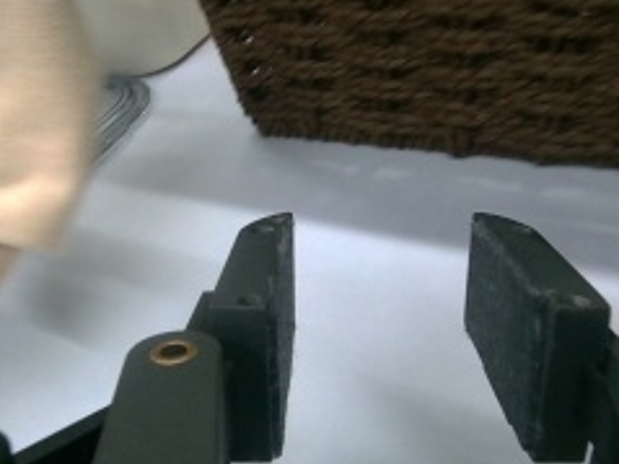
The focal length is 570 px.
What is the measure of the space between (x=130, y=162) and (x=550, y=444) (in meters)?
0.197

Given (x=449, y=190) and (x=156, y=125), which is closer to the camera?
(x=449, y=190)

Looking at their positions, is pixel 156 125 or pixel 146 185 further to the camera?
pixel 156 125

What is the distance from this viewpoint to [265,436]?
73mm

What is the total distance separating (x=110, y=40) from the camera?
10.72 inches

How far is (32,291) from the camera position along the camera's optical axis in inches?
7.31

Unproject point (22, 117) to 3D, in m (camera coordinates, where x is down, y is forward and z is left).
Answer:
(-0.027, 0.138, 0.069)

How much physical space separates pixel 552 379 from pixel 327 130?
14.8 cm

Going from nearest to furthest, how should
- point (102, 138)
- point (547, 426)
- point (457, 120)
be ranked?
point (547, 426), point (457, 120), point (102, 138)

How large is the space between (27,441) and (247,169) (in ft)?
0.366

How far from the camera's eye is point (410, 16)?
0.530ft

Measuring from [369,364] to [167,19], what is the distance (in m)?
0.210

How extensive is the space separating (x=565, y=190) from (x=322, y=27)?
9.0 cm

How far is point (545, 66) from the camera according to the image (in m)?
0.153

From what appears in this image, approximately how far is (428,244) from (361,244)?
20 millimetres

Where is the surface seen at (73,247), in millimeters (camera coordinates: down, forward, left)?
(5, 199, 81)

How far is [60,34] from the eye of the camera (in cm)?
13.9

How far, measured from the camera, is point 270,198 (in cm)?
19.3

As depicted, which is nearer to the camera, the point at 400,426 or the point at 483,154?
the point at 400,426

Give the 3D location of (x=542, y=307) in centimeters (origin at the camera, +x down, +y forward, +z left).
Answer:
(0.9, 6.8, -2.9)

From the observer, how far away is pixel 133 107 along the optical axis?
25.7cm

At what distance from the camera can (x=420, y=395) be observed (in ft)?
0.417

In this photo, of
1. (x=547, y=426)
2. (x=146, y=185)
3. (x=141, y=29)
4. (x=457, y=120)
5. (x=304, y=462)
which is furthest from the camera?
(x=141, y=29)
